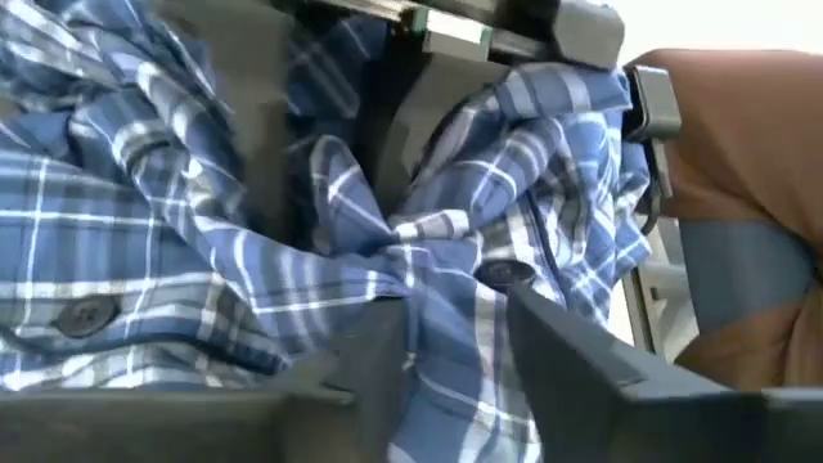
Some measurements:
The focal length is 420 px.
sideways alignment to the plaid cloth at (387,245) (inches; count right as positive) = -0.7
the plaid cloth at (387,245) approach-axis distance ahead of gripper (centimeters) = 0.8
